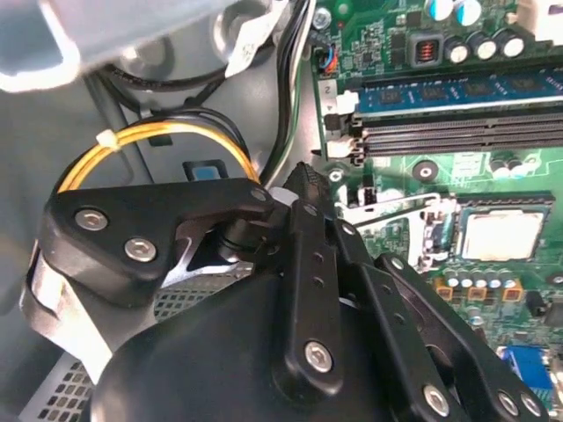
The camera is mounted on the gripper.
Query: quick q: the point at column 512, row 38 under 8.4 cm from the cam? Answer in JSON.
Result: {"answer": false}
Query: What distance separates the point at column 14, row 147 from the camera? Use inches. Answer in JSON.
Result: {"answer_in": 5.2}
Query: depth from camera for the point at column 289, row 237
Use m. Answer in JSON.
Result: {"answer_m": 0.103}
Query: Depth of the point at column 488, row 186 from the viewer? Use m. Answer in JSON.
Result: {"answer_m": 0.168}
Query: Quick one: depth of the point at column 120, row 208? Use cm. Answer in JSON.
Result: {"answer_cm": 8.0}
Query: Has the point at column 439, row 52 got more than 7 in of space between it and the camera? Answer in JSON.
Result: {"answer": false}
